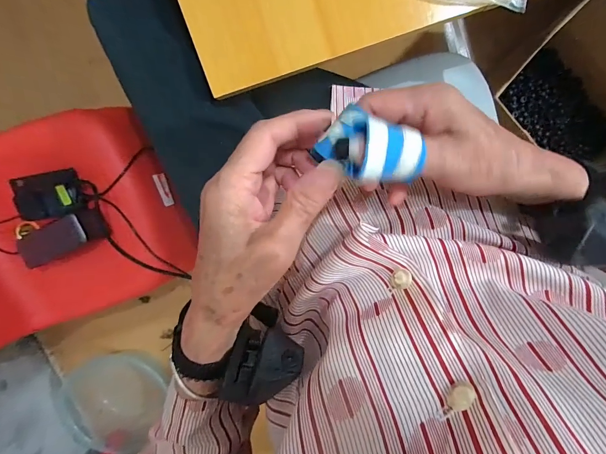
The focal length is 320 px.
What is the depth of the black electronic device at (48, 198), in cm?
51.6
